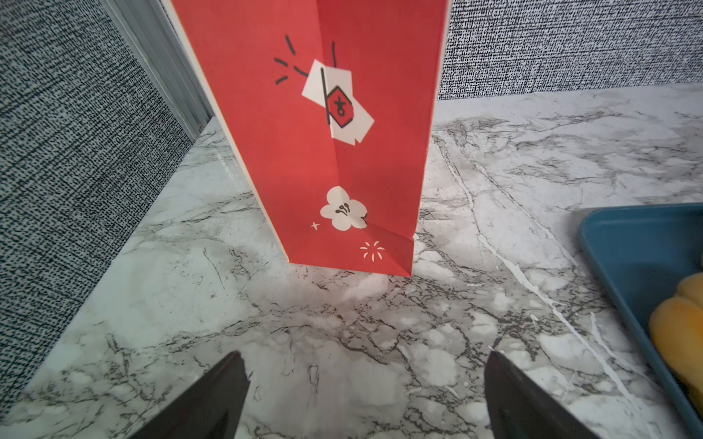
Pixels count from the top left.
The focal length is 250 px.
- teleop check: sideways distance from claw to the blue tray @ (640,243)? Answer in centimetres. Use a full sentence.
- Seen from the wrist camera, the blue tray @ (640,243) is offset from the fingertips by 22.2 centimetres to the right.
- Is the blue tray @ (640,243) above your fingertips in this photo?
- Yes.
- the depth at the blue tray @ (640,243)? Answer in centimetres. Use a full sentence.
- The distance between the lens and the blue tray @ (640,243) is 19.3 centimetres.
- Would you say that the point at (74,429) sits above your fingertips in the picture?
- No.
